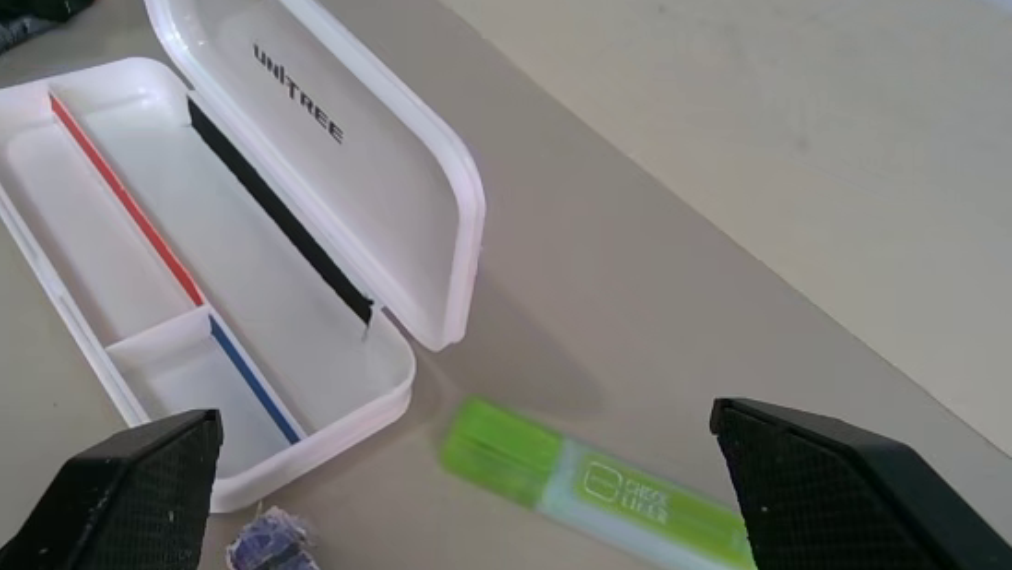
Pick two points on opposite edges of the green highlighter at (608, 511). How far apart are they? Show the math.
True size ≈ 2.4 cm
Opposite edges: (597, 538), (629, 465)
Apparent size = sqrt((629 - 597)^2 + (538 - 465)^2) = 80 px
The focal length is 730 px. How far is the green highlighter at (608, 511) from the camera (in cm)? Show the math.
Distance = focal length * true size / apparent size = 730 * 2.4 / 80 = 21.9 cm
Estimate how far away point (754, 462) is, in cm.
9.4
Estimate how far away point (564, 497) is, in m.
0.21
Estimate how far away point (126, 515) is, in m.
0.07
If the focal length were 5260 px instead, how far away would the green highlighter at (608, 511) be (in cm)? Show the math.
Distance = focal length * true size / apparent size = 5260 * 2.4 / 80 = 157.8 cm
